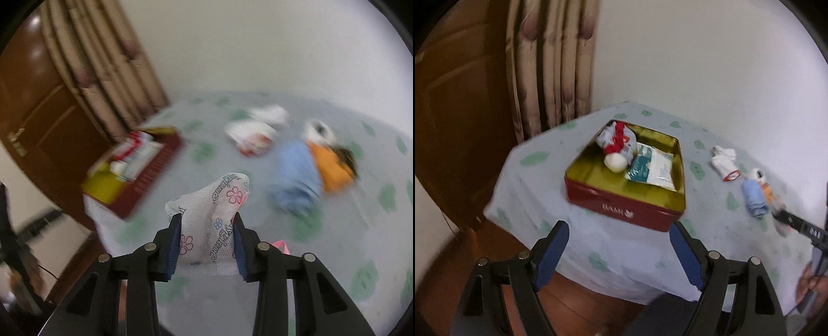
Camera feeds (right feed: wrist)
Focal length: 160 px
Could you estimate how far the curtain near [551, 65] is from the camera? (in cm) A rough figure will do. 51 centimeters.
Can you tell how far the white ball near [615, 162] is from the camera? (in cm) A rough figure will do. 28 centimeters.
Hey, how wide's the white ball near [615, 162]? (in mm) 43 millimeters.
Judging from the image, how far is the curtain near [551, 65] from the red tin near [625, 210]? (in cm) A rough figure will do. 67 centimeters.
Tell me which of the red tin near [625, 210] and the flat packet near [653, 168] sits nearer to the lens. The red tin.
